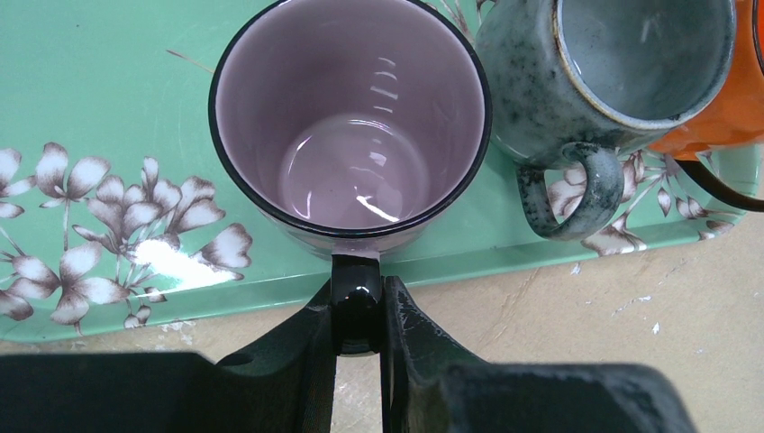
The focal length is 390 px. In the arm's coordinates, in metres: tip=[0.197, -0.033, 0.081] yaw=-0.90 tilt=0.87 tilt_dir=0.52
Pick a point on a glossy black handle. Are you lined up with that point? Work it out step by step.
Glossy black handle: at (358, 302)
Where the gripper would land if lowered vertically: (367, 285)
Offset right in the image ~ -0.007 m
Offset up in the image ~ -0.001 m
Image right, in the arm's axes = (cos(yaw), sin(yaw)) = (cos(-0.90), sin(-0.90)) = (0.622, -0.783)
Image up, in the arm's axes = (-sin(yaw), cos(yaw)) = (0.783, 0.622)
Move = offset right * image right + offset up * image up = -0.007 * (0.622, -0.783) + (-0.001) * (0.783, 0.622) = (-0.005, 0.005) m
New position = tip + move = (0.197, -0.033) + (-0.005, 0.005) = (0.192, -0.028) m
Length of the move = sqrt((-0.005)**2 + 0.005**2) = 0.007 m
Lined up (within 0.02 m)? 0.007 < 0.02, so yes
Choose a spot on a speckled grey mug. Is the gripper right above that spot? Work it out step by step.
Speckled grey mug: at (613, 63)
Where the gripper would land if lowered vertically: (367, 285)
Offset right in the image ~ 0.135 m
Offset up in the image ~ 0.111 m
Image right, in the arm's axes = (cos(yaw), sin(yaw)) = (cos(-0.90), sin(-0.90)) = (0.622, -0.783)
Image up, in the arm's axes = (-sin(yaw), cos(yaw)) = (0.783, 0.622)
Move = offset right * image right + offset up * image up = 0.135 * (0.622, -0.783) + 0.111 * (0.783, 0.622) = (0.171, -0.037) m
New position = tip + move = (0.197, -0.033) + (0.171, -0.037) = (0.368, -0.070) m
Length of the move = sqrt(0.171**2 + (-0.037)**2) = 0.175 m
Lined up (within 0.02 m)? 0.175 >= 0.02, so no
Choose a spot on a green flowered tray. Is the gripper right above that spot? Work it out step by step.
Green flowered tray: at (108, 99)
Where the gripper would land if lowered vertically: (367, 285)
Offset right in the image ~ -0.124 m
Offset up in the image ~ 0.087 m
Image right, in the arm's axes = (cos(yaw), sin(yaw)) = (cos(-0.90), sin(-0.90)) = (0.622, -0.783)
Image up, in the arm's axes = (-sin(yaw), cos(yaw)) = (0.783, 0.622)
Move = offset right * image right + offset up * image up = -0.124 * (0.622, -0.783) + 0.087 * (0.783, 0.622) = (-0.009, 0.151) m
New position = tip + move = (0.197, -0.033) + (-0.009, 0.151) = (0.188, 0.118) m
Length of the move = sqrt((-0.009)**2 + 0.151**2) = 0.151 m
Lined up (within 0.02 m)? 0.151 >= 0.02, so no
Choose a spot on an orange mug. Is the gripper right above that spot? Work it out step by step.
Orange mug: at (721, 127)
Where the gripper would land if lowered vertically: (367, 285)
Offset right in the image ~ 0.172 m
Offset up in the image ~ 0.072 m
Image right, in the arm's axes = (cos(yaw), sin(yaw)) = (cos(-0.90), sin(-0.90)) = (0.622, -0.783)
Image up, in the arm's axes = (-sin(yaw), cos(yaw)) = (0.783, 0.622)
Move = offset right * image right + offset up * image up = 0.172 * (0.622, -0.783) + 0.072 * (0.783, 0.622) = (0.163, -0.090) m
New position = tip + move = (0.197, -0.033) + (0.163, -0.090) = (0.360, -0.123) m
Length of the move = sqrt(0.163**2 + (-0.090)**2) = 0.186 m
Lined up (within 0.02 m)? 0.186 >= 0.02, so no
